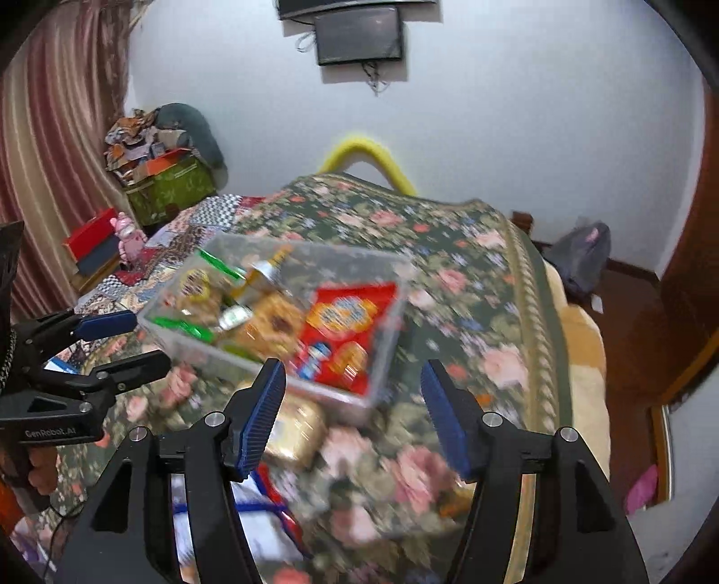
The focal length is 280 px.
<question>floral cover visible?</question>
<answer>yes</answer>
